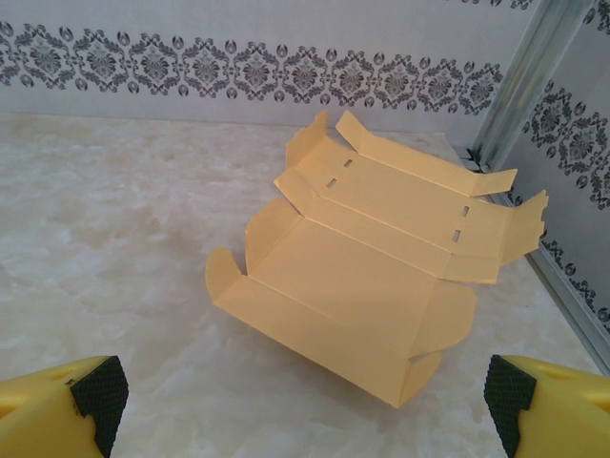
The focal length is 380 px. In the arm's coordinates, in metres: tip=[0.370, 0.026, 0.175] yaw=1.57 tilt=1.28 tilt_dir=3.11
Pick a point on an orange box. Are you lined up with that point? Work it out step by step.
Orange box: at (381, 267)
Spot straight below the gripper: below the image
Error right in the image ≈ 0.086 m
Error up in the image ≈ 0.185 m
Image right, in the arm's axes = (cos(yaw), sin(yaw)) = (cos(1.57), sin(1.57)) = (0.001, 1.000)
Image up, in the arm's axes = (-sin(yaw), cos(yaw)) = (-1.000, 0.001)
Move = error right × image right + error up × image up = 0.086 × (0.001, 1.000) + 0.185 × (-1.000, 0.001) = (-0.185, 0.086) m
Goal = tip + move = (0.370, 0.026) + (-0.185, 0.086) = (0.185, 0.112) m
Distance to move = √((-0.185)² + 0.086²) = 0.204 m
Lined up (within 0.02 m)? 0.204 ≥ 0.02, so no
